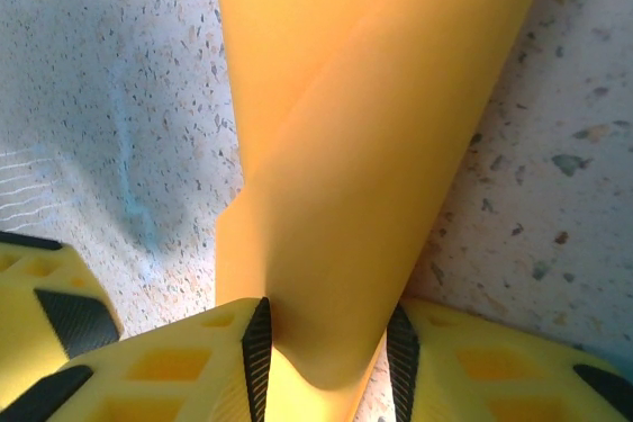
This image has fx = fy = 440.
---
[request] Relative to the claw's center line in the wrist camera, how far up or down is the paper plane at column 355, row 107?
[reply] Up by 1.9 in.
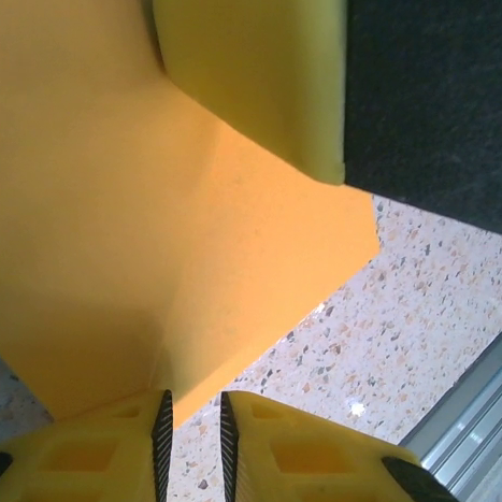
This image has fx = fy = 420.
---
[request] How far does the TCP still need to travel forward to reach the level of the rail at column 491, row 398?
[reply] ~3.7 in.
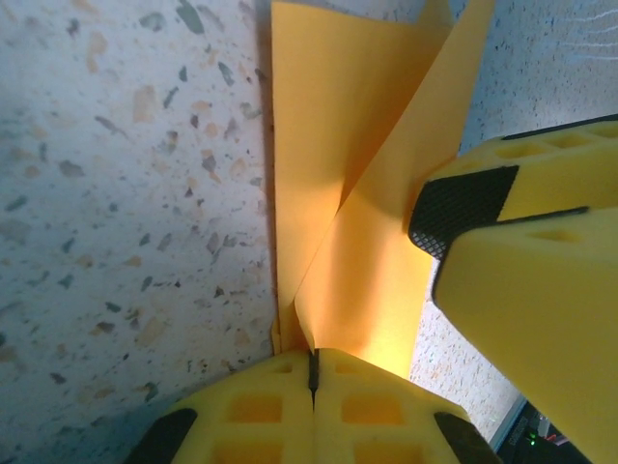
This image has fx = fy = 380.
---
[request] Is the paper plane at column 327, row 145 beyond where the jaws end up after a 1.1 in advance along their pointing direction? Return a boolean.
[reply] False
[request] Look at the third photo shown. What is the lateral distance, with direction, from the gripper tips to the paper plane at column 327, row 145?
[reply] Right by 0.1 in.
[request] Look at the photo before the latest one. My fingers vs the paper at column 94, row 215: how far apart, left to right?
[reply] Left by 0.7 in.
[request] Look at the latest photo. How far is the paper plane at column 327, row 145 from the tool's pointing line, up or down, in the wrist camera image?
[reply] Up by 2.1 in.
